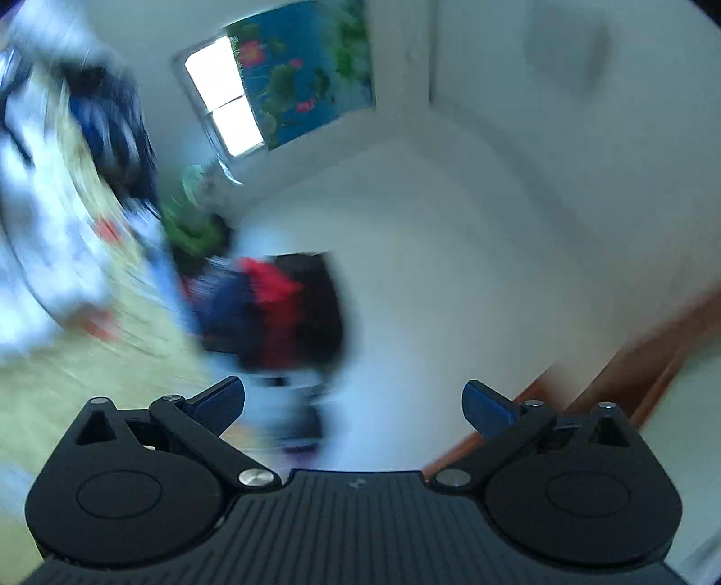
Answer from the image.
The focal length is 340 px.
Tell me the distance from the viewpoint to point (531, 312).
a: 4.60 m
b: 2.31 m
b
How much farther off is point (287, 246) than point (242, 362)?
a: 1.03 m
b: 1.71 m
a
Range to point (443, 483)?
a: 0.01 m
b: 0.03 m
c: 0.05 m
c
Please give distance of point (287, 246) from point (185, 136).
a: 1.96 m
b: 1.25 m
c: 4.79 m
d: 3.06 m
b
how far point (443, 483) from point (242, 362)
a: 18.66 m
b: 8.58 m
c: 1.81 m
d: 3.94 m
c
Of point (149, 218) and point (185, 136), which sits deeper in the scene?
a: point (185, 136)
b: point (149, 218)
a
